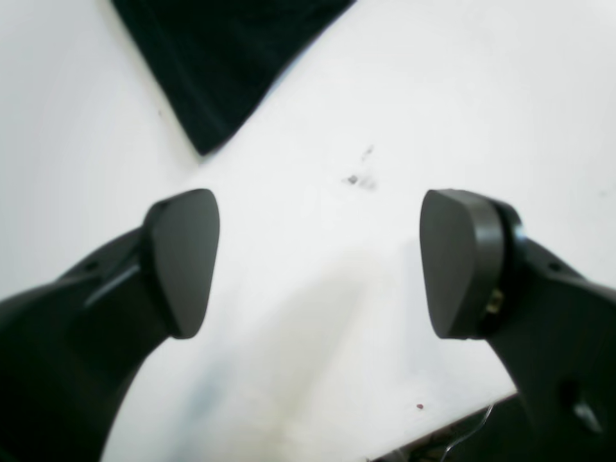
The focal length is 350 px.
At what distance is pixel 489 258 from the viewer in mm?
66

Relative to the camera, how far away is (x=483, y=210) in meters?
0.069

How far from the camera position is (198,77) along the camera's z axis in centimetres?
18.5

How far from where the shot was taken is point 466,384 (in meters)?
0.123

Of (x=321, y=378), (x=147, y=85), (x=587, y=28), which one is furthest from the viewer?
(x=147, y=85)

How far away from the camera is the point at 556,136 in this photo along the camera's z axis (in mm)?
111

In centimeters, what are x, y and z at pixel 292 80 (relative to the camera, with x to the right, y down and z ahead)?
(-0.7, -6.8, 16.0)

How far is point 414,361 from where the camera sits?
0.133 m

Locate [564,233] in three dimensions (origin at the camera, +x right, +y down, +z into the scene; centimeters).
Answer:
(8.5, 0.1, 11.0)

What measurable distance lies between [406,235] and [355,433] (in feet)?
0.286

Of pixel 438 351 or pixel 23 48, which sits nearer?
pixel 438 351

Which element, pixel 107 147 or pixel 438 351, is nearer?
pixel 438 351

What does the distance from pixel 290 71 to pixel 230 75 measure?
0.033 meters

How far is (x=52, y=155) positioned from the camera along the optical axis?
258mm

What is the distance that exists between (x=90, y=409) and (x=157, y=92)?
0.596 feet

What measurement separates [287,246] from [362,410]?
7.7cm

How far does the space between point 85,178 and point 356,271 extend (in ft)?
0.653

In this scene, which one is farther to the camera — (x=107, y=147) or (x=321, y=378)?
(x=107, y=147)

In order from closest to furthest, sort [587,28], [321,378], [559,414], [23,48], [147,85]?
[559,414], [587,28], [321,378], [147,85], [23,48]

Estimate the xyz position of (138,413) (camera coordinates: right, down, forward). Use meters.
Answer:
(-0.104, 0.113, 0.219)

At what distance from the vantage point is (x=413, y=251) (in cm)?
13.3

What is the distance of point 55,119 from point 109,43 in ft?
0.239

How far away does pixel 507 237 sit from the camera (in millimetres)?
67
